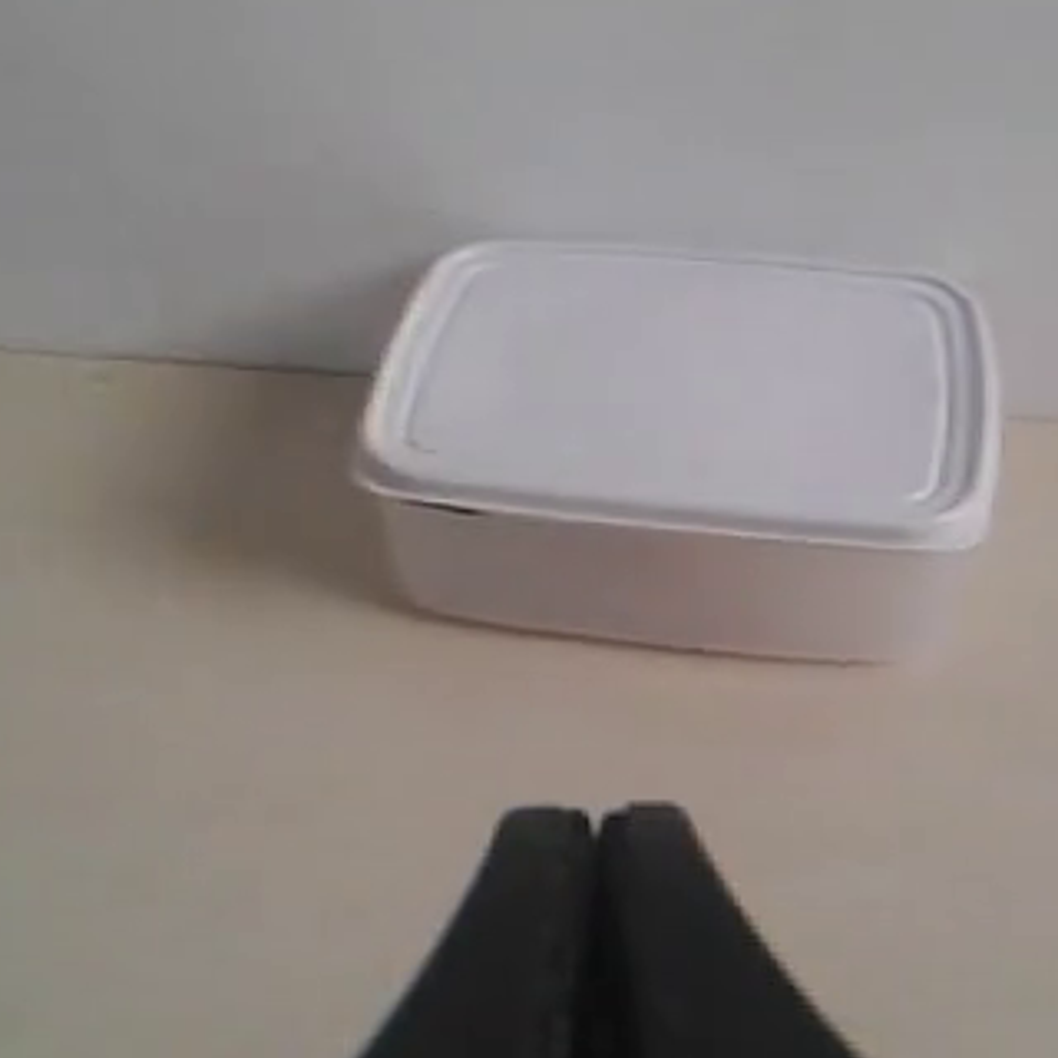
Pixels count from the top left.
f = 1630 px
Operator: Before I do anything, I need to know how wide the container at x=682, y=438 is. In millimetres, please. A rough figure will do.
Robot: 194 mm.
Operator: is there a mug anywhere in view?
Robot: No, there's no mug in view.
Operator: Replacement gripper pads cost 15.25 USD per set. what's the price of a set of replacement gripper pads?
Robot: A set of replacement gripper pads costs 15.25 USD.
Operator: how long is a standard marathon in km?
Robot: A standard marathon is 42.195 km long.
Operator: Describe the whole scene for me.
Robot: A pale rectangular plastic tub with a lid sits on a light beige surface against a plain grey-white wall. Two dark gripper fingers point in from the bottom edge, close together. A soft shadow falls to the left of the tub.
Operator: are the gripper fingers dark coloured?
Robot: Yes, they're dark.
